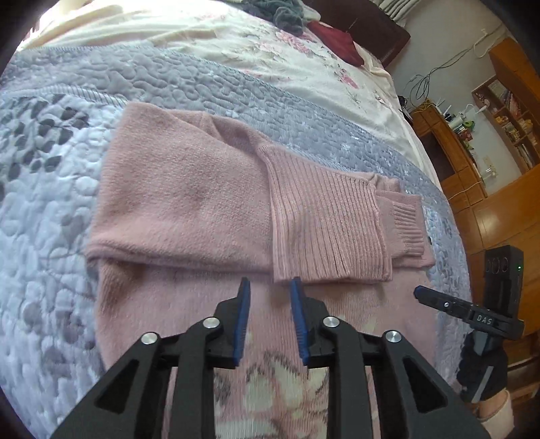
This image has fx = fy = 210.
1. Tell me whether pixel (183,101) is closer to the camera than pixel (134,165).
Nope.
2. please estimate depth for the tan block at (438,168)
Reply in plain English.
I don't see any tan block in this image.
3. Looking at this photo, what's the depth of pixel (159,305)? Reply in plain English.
That's 4.7 inches.
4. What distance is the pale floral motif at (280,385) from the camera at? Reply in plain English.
Roughly 5.2 inches from the viewpoint.
